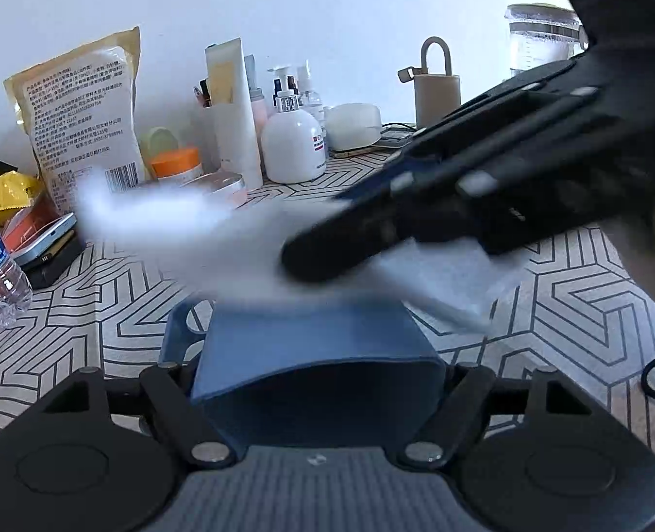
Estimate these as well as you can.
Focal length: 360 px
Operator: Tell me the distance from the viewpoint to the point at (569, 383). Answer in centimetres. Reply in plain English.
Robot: Looks like 7.7 cm.
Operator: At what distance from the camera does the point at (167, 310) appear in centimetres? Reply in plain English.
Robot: It's about 21.9 cm away.
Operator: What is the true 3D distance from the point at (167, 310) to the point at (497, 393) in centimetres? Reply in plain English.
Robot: It comes to 20.1 cm.
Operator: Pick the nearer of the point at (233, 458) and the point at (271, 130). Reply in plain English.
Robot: It's the point at (233, 458).
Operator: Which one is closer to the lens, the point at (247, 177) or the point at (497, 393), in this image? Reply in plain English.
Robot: The point at (497, 393) is closest.
